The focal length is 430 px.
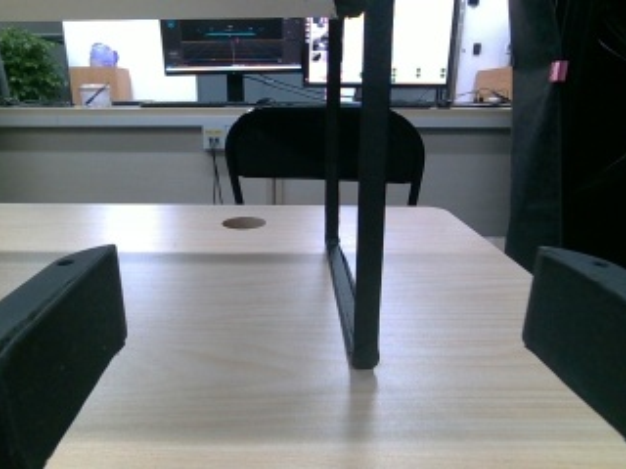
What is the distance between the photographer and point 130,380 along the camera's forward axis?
21.0 cm

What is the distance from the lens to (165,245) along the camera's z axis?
404mm

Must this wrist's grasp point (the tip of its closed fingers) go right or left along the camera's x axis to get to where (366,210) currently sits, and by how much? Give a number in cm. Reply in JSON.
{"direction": "right", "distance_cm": 2.3}

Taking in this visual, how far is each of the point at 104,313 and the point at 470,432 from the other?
0.167 meters

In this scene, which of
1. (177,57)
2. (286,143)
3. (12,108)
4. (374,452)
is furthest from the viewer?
(177,57)

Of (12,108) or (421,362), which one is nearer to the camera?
(421,362)

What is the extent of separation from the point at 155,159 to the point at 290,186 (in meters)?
0.510

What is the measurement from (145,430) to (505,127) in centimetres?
164.7

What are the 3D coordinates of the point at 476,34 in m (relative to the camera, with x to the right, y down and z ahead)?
(1.644, -2.028, 4.377)

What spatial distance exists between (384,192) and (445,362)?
10.4cm

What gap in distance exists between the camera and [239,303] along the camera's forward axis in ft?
0.957

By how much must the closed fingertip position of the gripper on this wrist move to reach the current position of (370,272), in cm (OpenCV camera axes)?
(2.6, 1.2, 9.2)

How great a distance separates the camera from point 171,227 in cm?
45.9

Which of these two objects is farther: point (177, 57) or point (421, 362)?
point (177, 57)

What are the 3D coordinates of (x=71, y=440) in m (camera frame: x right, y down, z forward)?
(-0.101, 0.087, 0.171)

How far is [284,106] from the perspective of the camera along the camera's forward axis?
851 millimetres

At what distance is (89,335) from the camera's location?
73 millimetres

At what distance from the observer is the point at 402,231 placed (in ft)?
1.512

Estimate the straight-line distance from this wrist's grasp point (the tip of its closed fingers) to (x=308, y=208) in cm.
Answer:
43.9

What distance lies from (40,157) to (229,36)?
2.937ft

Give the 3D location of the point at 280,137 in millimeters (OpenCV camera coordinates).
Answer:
(-70, -207, 903)

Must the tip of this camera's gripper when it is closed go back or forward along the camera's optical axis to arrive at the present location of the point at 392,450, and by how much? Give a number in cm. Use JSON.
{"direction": "forward", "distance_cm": 6.2}

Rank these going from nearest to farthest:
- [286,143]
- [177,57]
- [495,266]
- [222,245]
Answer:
[495,266] → [222,245] → [286,143] → [177,57]

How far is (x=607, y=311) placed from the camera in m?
0.082

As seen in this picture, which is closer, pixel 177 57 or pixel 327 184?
pixel 327 184

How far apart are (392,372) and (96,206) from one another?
465 mm

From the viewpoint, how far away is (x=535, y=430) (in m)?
0.189
